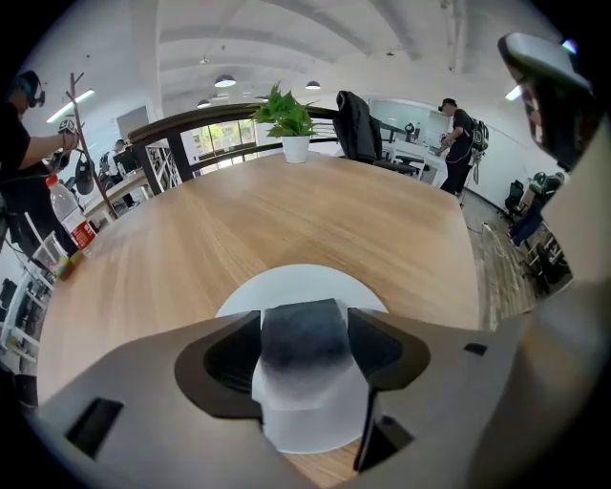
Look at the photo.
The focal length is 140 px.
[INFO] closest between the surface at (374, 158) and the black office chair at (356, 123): The black office chair at (356, 123)
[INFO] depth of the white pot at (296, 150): 18.3 in
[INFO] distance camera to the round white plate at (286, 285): 5.5 in
